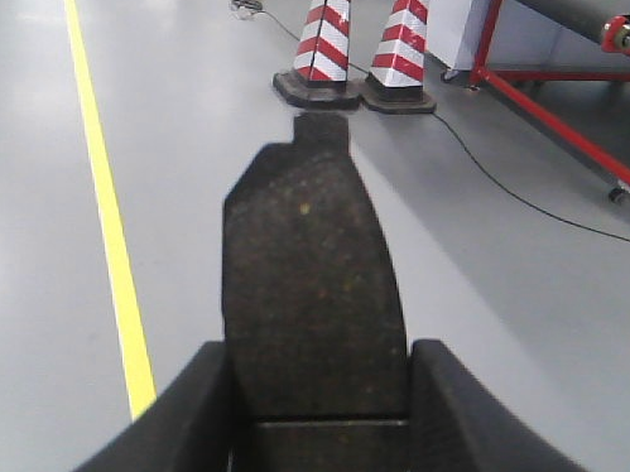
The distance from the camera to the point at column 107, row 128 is 234 cm.
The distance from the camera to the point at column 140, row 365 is 143 cm.
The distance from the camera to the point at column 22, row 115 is 232 cm.
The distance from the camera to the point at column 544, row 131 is 297 cm.
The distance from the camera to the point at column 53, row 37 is 300 cm.
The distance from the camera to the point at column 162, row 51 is 308 cm.
